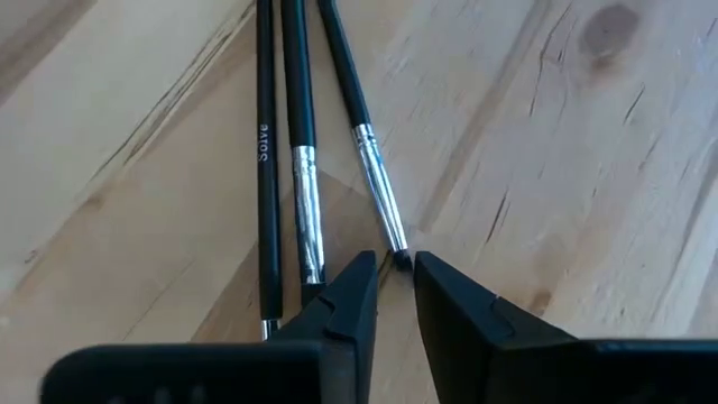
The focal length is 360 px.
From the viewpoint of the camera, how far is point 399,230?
109 millimetres

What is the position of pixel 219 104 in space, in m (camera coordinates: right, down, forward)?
(-0.044, -0.029, 0.110)

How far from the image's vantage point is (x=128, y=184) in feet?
0.338

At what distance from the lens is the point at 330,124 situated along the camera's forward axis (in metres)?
0.112

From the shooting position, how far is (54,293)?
96mm

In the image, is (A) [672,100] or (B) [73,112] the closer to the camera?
(B) [73,112]

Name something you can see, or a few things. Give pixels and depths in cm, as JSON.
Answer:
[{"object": "makeup brushes", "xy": [300, 146], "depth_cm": 10.6}]

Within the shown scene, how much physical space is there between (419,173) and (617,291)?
72 mm

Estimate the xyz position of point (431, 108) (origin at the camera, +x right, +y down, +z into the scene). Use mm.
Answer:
(21, -30, 117)

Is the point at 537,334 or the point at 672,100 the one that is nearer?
the point at 537,334

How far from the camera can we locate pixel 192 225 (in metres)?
0.103

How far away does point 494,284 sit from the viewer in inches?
4.29

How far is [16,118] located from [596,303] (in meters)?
0.180

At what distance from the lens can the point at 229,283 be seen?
0.101 meters

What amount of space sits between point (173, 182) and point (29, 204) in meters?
0.038

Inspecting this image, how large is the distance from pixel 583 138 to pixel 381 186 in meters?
0.071

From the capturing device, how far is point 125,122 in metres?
0.106

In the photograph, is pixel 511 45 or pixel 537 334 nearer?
pixel 537 334
